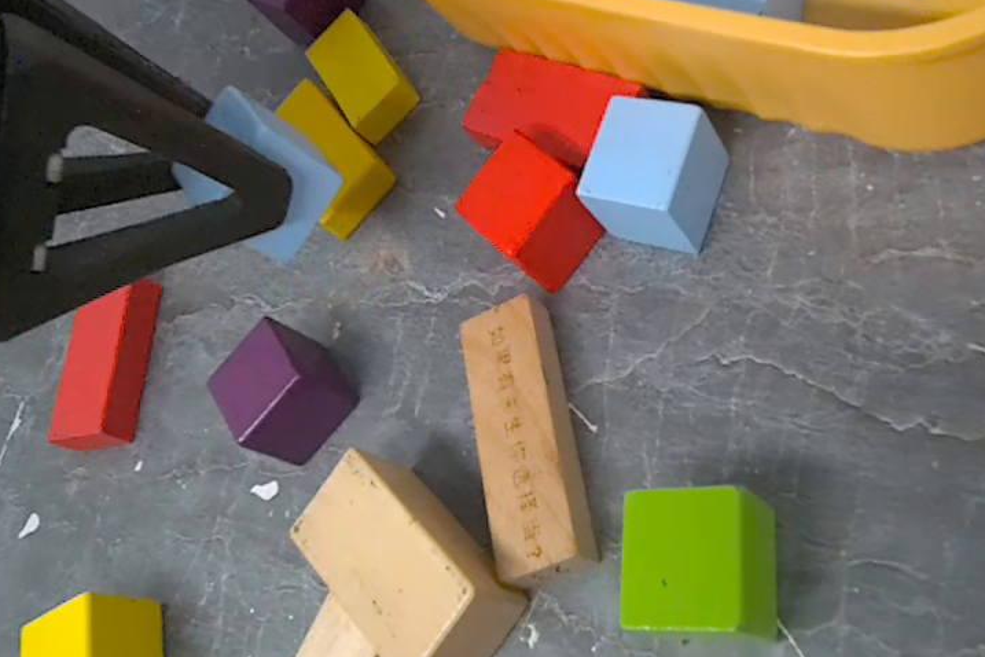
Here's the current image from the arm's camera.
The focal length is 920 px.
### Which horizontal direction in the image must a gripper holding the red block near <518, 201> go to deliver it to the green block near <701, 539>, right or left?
right

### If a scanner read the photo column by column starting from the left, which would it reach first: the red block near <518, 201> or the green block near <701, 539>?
the red block

